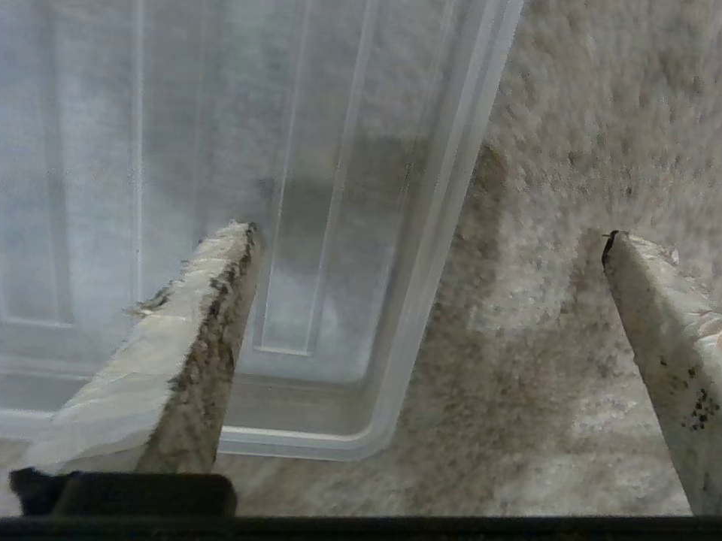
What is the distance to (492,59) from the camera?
115 mm

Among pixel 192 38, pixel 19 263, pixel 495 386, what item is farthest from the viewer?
pixel 495 386

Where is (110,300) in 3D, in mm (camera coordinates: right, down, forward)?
(-68, 8, 135)

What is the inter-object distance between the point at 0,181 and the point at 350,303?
0.090m

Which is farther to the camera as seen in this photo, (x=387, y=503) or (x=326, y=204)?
(x=387, y=503)

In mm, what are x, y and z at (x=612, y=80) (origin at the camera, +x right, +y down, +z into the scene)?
(65, -49, 120)

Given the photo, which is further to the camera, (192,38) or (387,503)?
(387,503)

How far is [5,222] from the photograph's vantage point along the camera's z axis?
0.125m

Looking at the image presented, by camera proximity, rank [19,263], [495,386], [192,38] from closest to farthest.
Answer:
[192,38]
[19,263]
[495,386]

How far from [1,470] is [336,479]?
10.7 centimetres

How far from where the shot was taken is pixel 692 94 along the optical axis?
123mm

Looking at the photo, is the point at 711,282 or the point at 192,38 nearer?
the point at 192,38

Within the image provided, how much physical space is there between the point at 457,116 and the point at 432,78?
11 mm

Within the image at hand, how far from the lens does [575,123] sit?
4.89 inches

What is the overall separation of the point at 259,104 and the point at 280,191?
0.021 metres

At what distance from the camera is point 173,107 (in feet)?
0.378

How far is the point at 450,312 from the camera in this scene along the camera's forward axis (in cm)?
14.7

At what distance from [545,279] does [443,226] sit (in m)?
0.038

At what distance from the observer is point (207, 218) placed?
0.127 meters

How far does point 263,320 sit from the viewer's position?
141mm

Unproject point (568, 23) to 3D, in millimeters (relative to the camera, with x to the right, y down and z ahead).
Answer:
(50, -60, 114)

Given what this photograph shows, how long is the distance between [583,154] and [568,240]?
0.025 meters

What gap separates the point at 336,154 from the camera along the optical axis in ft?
0.399
